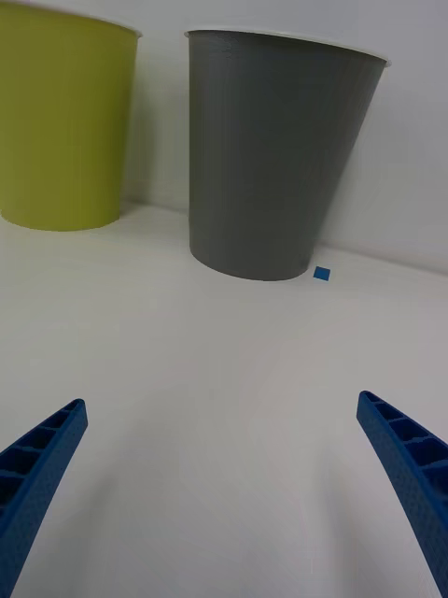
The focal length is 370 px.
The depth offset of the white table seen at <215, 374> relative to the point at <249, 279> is -145 millimetres.
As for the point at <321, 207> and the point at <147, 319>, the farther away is the point at <321, 207>.
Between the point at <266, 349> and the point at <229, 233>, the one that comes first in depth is the point at <266, 349>.
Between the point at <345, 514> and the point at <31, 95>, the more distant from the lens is the point at <31, 95>.
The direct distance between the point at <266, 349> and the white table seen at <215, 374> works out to 56 millimetres.
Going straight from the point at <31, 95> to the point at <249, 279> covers 299 millimetres.
